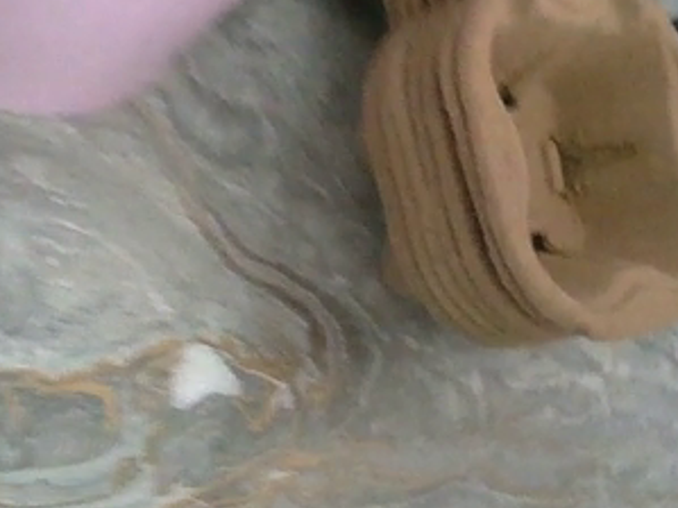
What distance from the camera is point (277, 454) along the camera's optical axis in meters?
0.270

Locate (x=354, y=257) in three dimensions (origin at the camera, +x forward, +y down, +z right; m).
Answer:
(0.298, 0.001, 0.005)

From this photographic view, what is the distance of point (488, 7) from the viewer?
0.759 feet

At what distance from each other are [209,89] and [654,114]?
0.464ft

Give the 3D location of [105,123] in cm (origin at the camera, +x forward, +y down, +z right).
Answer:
(25.8, -3.8, -6.8)

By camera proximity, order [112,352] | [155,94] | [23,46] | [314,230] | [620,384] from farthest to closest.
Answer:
[620,384], [314,230], [155,94], [112,352], [23,46]

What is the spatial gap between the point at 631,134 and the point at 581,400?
0.365 ft

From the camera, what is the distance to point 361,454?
0.286m

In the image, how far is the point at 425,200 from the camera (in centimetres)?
24.2

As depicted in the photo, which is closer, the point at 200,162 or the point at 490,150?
the point at 490,150

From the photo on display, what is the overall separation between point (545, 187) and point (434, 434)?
91 mm

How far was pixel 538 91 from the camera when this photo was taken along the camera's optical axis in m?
0.295

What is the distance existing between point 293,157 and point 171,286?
0.202ft

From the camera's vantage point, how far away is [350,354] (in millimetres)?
290

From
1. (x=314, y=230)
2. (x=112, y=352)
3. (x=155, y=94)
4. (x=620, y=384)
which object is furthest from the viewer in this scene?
(x=620, y=384)

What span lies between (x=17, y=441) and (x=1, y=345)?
0.081ft

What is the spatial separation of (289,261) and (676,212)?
0.124 metres

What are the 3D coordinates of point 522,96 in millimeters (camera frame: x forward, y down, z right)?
(292, -52, 61)

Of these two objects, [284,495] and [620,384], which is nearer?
[284,495]

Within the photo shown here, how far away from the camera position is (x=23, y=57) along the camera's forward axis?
214mm

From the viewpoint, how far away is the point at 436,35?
241mm

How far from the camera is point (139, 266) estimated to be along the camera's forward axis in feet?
0.840

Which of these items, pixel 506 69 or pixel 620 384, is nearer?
pixel 506 69
